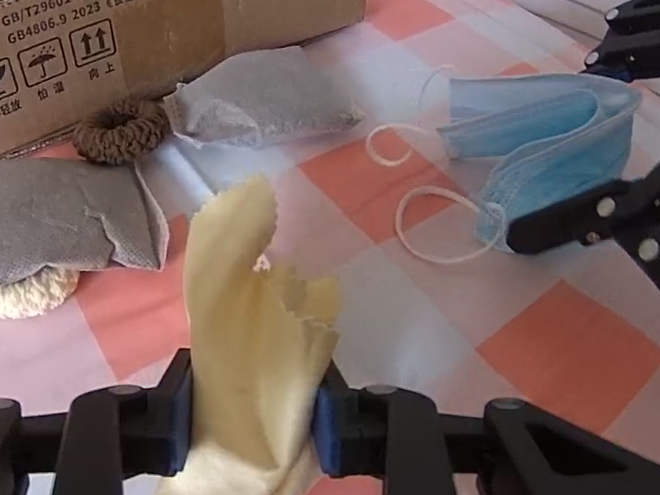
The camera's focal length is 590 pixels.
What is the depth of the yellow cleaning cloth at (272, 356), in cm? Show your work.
Physical size ≈ 3.1 cm
Edge pixels: (190, 346), (327, 364)
Apparent size = sqrt((327 - 190)^2 + (364 - 346)^2) = 138 px
Distance = focal length * physical size / apparent size = 590 * 3.1 / 138 = 13.3 cm
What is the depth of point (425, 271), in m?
0.214
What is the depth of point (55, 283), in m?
0.197
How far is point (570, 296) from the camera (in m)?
0.202
